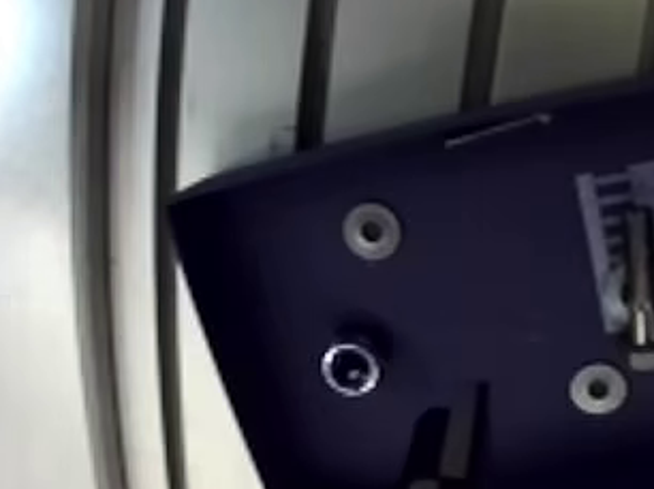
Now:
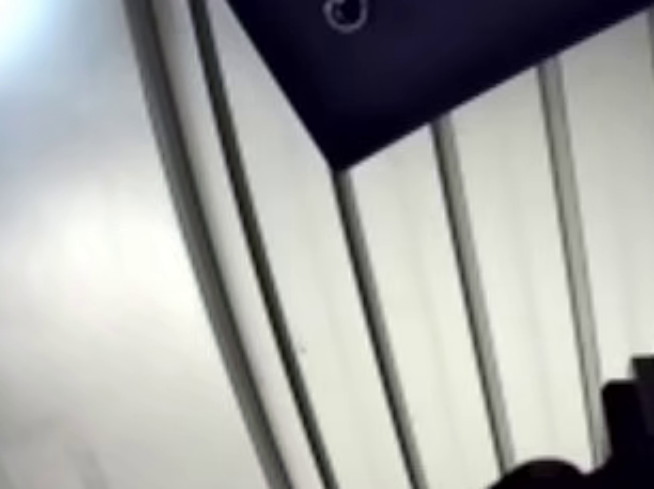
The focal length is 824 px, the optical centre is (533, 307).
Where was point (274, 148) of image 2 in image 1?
[227, 469]
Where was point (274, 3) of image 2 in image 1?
[263, 323]
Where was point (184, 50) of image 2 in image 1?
[140, 320]
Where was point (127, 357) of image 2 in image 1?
out of view
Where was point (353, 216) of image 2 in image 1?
out of view
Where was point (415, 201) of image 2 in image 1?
out of view
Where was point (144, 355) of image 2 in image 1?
out of view
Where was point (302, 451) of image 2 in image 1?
out of view
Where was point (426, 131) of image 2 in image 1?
out of view
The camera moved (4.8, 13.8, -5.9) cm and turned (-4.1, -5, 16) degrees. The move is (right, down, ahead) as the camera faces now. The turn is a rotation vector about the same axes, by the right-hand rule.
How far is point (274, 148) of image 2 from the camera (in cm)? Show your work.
In image 1: (227, 469)
Lens distortion: too large to triangulate
Depth by eye ≈ 35.7 cm
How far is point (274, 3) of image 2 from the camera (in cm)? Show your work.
In image 1: (263, 323)
Lens distortion: too large to triangulate
Depth by eye ≈ 32.0 cm
